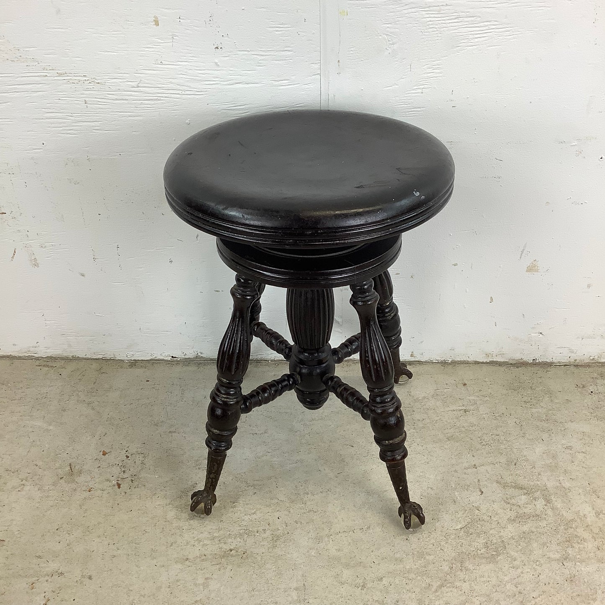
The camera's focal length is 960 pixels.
<question>Need to know how long the round stool seat seen at (309, 178) is before moving on. I need it in m. Number only.</question>
<answer>0.35</answer>
<question>Range to the round stool seat seen at (309, 178) in m? Number only.</question>
<answer>1.15</answer>
<question>How far into the scene is the central turned column seen at (311, 342), counting from the camera in m? Number only.</question>
<answer>1.39</answer>
